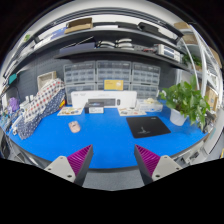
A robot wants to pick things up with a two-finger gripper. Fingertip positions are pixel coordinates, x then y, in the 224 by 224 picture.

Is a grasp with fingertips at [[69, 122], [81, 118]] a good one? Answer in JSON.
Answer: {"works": false, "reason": "misses"}

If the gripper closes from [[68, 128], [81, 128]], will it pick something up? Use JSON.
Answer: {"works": true}

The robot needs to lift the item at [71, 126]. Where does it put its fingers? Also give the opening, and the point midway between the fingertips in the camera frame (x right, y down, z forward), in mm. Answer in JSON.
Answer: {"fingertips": [[68, 129], [79, 124]], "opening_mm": 80, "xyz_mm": [-224, 90, 482]}

